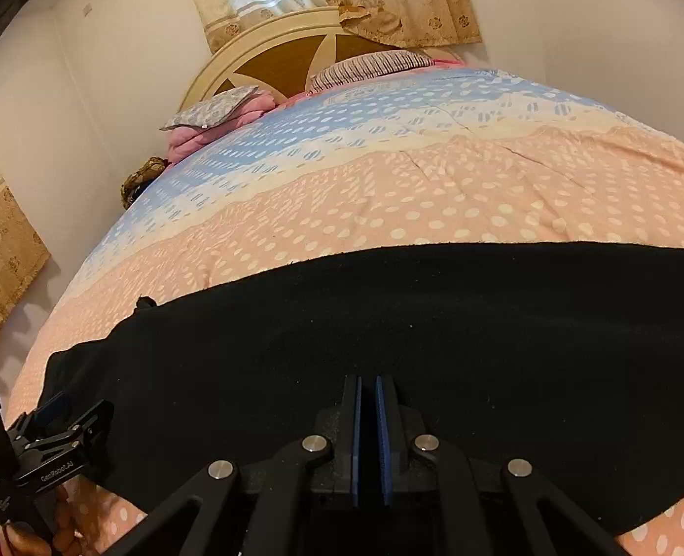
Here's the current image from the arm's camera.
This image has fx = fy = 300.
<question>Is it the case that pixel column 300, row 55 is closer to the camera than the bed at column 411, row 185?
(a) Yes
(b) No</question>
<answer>b</answer>
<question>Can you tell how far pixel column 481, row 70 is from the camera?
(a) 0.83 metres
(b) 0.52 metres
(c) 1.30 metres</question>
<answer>a</answer>
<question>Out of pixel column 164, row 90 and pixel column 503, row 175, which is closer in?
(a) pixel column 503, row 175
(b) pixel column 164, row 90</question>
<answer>a</answer>
